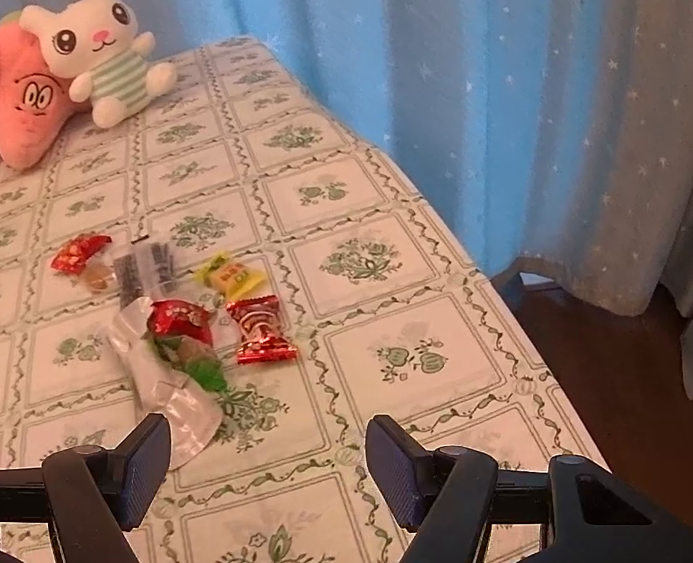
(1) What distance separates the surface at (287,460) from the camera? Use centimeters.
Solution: roughly 27.0 centimeters
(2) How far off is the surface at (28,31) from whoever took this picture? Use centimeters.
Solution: roughly 50.9 centimeters
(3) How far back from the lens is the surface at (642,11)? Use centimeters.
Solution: roughly 77.6 centimeters
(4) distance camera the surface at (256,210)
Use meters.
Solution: roughly 0.427 meters
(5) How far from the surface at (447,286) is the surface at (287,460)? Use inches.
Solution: roughly 5.9 inches
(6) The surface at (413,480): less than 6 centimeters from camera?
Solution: no
